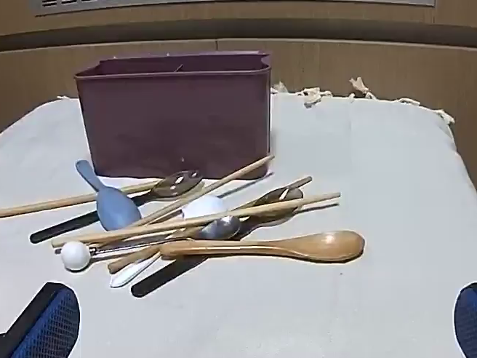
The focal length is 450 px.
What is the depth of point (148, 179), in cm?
43.1
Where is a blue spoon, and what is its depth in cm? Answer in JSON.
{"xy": [117, 209], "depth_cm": 35.5}
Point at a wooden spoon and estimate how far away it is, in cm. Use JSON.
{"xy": [327, 245], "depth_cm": 30.9}
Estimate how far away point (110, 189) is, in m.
0.378
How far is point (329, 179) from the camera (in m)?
0.420
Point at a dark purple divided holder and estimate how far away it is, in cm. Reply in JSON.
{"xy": [166, 114], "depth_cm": 40.0}
